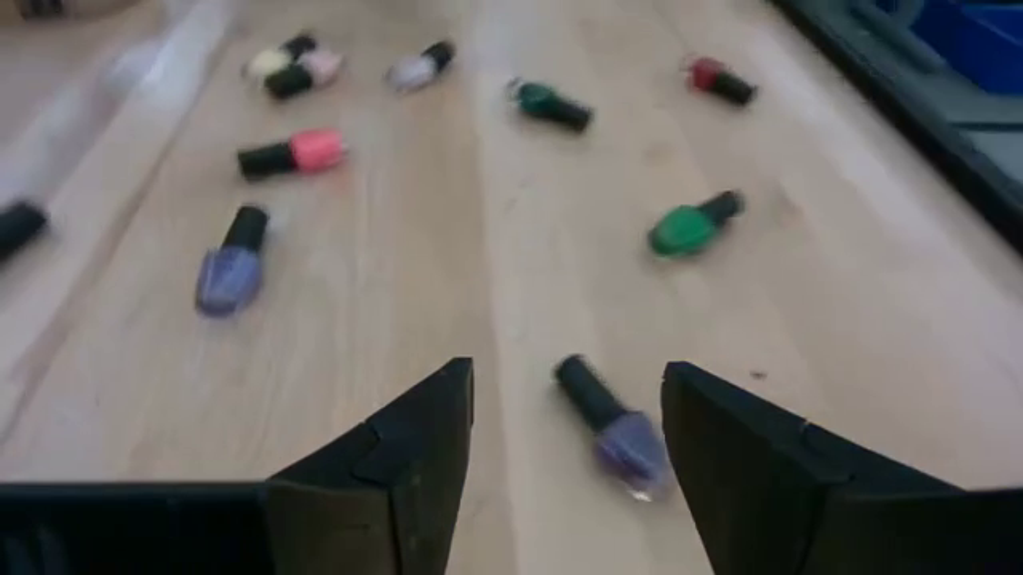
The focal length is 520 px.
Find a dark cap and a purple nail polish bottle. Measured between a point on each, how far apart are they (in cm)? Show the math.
Dark cap: pixel (246, 230), depth ≈ 25.2 cm
Purple nail polish bottle: pixel (229, 285), depth ≈ 23.1 cm
Offset across the image ≈ 2.7 cm
Depth offset = 25.2 − 23.1 = 2.1 cm
Total distance = √(offset across the image² + depth offset²) = √(2.7² + 2.1²) = 3.4 cm
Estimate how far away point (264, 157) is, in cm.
29.1
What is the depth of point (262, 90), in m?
0.359
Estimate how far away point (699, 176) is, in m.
0.324
